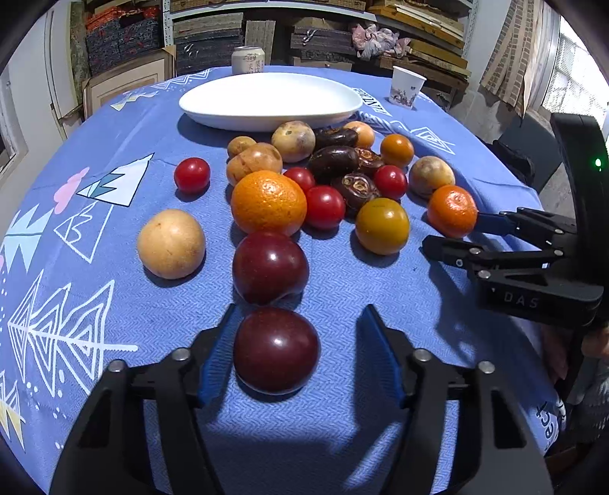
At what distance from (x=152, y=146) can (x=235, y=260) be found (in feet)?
0.749

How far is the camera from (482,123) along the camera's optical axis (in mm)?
1072

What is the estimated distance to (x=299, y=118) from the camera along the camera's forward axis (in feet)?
0.670

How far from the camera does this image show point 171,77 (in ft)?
2.862

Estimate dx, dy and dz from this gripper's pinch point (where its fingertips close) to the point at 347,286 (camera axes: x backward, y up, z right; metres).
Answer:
(-0.010, 0.013, 0.029)

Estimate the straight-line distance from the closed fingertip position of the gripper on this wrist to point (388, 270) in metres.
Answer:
0.066

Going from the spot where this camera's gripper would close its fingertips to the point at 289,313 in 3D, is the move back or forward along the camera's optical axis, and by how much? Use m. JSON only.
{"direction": "back", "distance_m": 0.033}

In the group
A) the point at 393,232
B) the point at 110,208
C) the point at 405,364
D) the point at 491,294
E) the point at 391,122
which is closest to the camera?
the point at 405,364

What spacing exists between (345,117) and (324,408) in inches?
10.77

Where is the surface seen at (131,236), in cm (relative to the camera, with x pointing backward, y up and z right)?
(-14.8, 1.1, -13.2)

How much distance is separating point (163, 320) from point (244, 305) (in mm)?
51

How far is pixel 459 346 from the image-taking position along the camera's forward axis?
0.118 meters

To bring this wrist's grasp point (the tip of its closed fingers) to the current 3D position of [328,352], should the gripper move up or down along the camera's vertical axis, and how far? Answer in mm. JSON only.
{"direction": "down", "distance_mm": 20}

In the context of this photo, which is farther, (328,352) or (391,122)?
(391,122)

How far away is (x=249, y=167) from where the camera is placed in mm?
152

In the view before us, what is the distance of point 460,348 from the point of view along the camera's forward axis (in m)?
0.117

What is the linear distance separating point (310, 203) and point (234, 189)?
5.0 centimetres

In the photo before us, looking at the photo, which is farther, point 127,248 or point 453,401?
point 127,248

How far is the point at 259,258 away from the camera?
0.108 metres

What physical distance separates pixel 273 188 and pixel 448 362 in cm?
15.2

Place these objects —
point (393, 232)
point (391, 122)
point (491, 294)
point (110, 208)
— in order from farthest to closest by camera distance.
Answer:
point (391, 122) → point (110, 208) → point (393, 232) → point (491, 294)

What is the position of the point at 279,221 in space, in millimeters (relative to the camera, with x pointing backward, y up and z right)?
(-130, 16, -11)

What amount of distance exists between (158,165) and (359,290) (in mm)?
226

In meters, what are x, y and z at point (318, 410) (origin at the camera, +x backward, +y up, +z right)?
(-0.097, -0.080, 0.009)

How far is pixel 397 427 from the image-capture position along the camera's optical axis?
0.090 metres

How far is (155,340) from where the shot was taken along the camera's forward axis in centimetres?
10.8

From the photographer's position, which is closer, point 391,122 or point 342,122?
point 342,122
